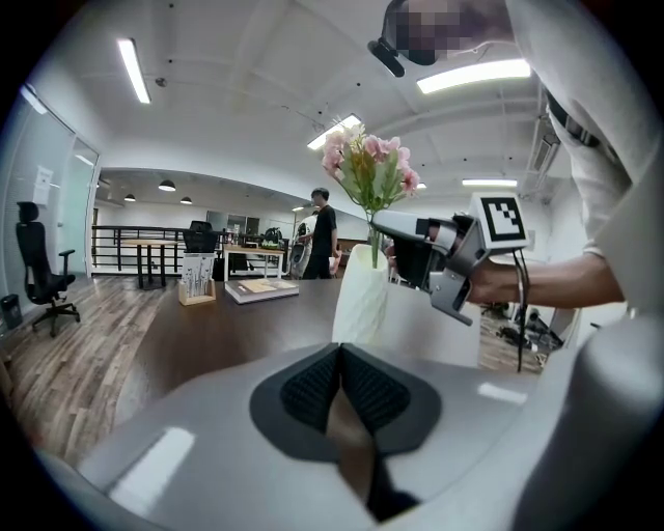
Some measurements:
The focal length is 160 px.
Locate the white ribbed vase and estimate the distance from the camera (m).
Answer:
[360, 297], 0.20 meters
0.23 meters: is the spot at pixel [453, 329] farther than that from the camera?
Answer:
yes
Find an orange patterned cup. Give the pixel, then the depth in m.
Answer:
I can't spot any orange patterned cup.
Work out which of the spot at pixel [231, 304] and the spot at pixel [242, 170] is closer to the camera. Reply in plain English.
Answer:
Measured from the camera, the closer of the spot at pixel [231, 304] and the spot at pixel [242, 170] is the spot at pixel [231, 304].
